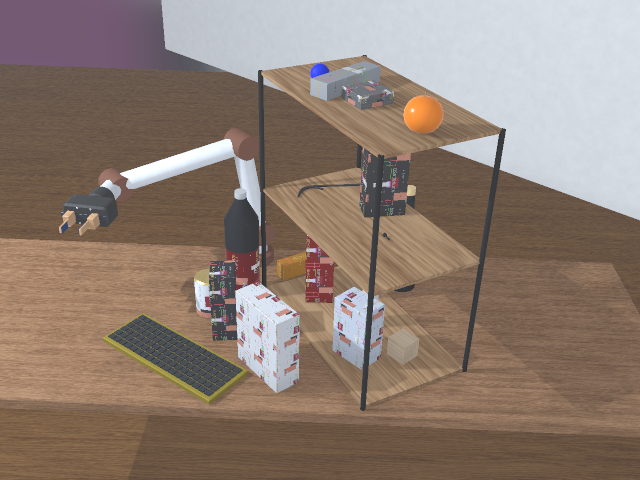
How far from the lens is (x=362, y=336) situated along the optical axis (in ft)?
5.584

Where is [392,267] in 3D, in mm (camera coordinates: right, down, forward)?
(153, 58, 1576)

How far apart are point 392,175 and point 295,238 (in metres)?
2.298

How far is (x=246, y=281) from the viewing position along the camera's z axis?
194.5 cm

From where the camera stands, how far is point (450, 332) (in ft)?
6.210

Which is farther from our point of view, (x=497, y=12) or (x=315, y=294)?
(x=497, y=12)

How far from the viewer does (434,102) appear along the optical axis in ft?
4.562

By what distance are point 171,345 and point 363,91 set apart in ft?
2.497

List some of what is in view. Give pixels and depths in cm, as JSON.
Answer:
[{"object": "box", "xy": [355, 327], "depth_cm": 170.9}]

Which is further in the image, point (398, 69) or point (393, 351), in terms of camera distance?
point (398, 69)

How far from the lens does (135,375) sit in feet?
5.667

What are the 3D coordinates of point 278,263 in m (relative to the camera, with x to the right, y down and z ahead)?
(-0.115, 0.065, 2.071)

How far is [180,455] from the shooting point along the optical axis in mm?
2675

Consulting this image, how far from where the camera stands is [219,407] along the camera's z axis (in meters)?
1.645

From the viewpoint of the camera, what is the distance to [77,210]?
5.888 ft

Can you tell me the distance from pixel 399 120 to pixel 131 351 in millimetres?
842

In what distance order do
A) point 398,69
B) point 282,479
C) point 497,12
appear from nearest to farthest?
1. point 282,479
2. point 497,12
3. point 398,69

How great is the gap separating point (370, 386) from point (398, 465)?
1.078 m
